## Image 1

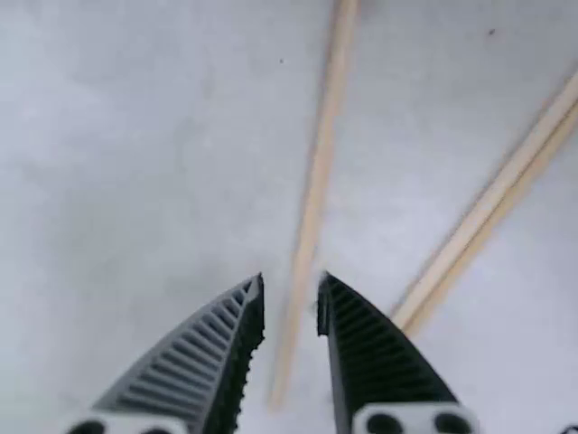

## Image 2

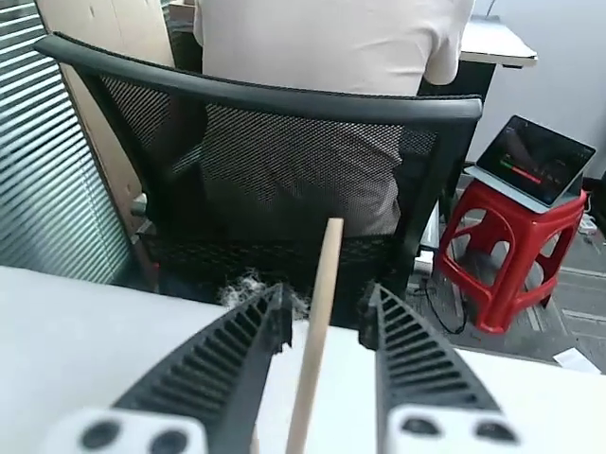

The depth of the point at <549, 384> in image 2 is 379mm.
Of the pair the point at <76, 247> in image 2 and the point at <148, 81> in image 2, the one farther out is the point at <76, 247> in image 2.
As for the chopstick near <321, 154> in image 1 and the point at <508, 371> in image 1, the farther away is the point at <508, 371> in image 1.
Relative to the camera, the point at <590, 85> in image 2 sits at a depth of 1693mm.
